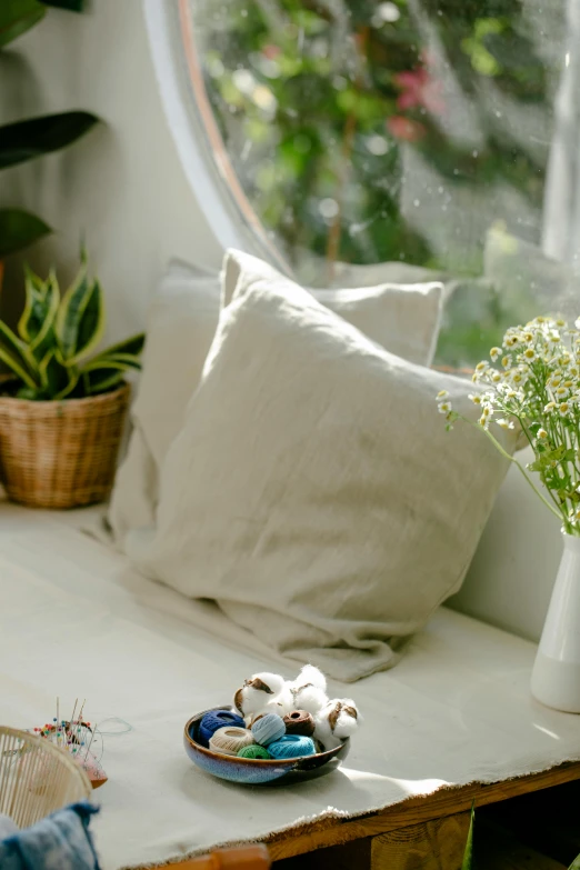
| the flower stem @ 519,466 depth | 182 cm. |
| farther item, the pincushion with pins @ 77,742 vs the linen pillow @ 317,483 | The linen pillow. |
| Euclidean the blue glazed bowl @ 259,767–the green leaf @ 72,313 | 128 cm. |
| distance from camera to the blue glazed bowl @ 259,767 | 167 cm. |
| the pincushion with pins @ 77,742 ↔ the linen pillow @ 317,483 distance | 50 cm. |
| the green leaf @ 72,313 distance from viewpoint | 278 cm. |
| camera-to-spot at 307,653 distance | 203 cm. |
